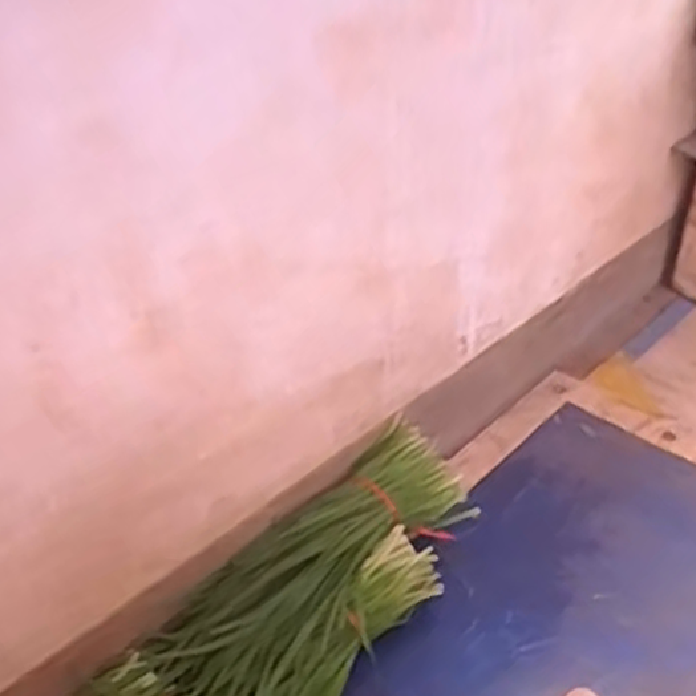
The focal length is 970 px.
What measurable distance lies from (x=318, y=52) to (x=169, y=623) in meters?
0.610

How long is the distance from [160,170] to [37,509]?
319 millimetres

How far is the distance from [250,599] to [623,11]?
94.3cm

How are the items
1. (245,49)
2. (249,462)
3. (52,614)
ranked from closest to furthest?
1. (245,49)
2. (52,614)
3. (249,462)

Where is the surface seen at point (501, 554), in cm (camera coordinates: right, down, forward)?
(19.8, 26.7, 122.5)

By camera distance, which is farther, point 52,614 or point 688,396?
point 688,396

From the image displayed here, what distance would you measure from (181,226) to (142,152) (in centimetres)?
11.6

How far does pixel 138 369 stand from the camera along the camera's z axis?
0.898 m

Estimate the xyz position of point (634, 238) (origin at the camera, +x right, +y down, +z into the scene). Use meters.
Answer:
(0.507, -0.192, 1.712)

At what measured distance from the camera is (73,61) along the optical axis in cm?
64.5

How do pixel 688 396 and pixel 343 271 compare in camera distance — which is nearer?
pixel 343 271

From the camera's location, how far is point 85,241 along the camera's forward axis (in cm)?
80.1

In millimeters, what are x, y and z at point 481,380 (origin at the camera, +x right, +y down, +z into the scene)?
(202, 50, 1457)

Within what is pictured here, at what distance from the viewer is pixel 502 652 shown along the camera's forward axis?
3.708ft

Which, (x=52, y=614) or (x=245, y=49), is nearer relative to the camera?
(x=245, y=49)

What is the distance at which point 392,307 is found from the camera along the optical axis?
47.26 inches

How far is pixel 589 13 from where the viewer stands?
4.251 feet

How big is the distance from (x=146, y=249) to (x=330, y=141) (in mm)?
250

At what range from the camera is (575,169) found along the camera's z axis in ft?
4.736

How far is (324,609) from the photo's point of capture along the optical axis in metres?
1.066

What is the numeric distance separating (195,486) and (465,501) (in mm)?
418

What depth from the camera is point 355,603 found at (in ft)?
3.576

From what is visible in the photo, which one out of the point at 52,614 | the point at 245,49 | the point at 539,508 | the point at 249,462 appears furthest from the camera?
the point at 539,508
